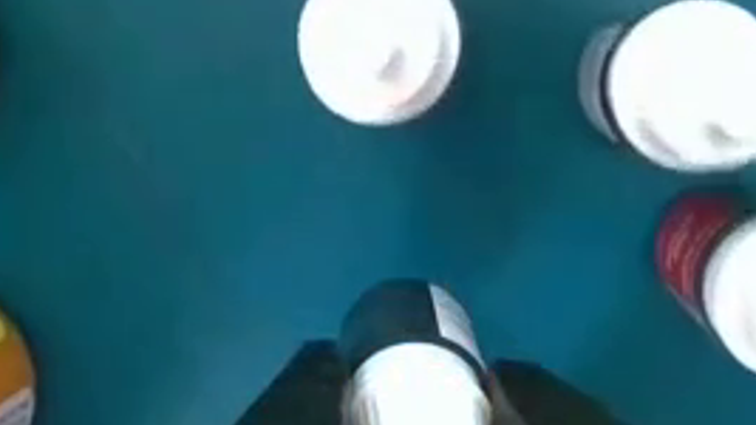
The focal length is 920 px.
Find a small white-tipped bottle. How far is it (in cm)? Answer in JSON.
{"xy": [686, 80], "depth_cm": 9.3}
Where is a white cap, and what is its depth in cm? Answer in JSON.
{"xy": [378, 18], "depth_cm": 9.5}
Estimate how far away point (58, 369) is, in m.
0.15
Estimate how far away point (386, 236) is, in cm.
14.0
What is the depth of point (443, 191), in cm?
13.8
